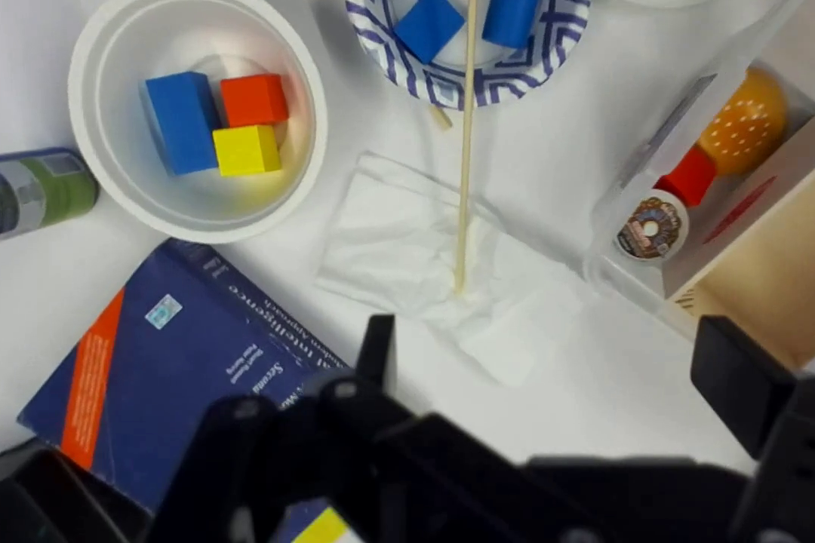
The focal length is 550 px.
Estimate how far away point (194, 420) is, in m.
0.401
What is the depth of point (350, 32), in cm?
36.9
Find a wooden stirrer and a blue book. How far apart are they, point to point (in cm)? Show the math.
Wooden stirrer: at (465, 174), depth ≈ 37.3 cm
Blue book: at (201, 376), depth ≈ 39.4 cm
Difference in the image plane ≈ 23.3 cm
Depth difference = 39.4 − 37.3 = 2.1 cm
Total distance = √(difference in the image plane² + depth difference²) = √(23.3² + 2.1²) = 23.4 cm
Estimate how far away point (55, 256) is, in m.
0.419
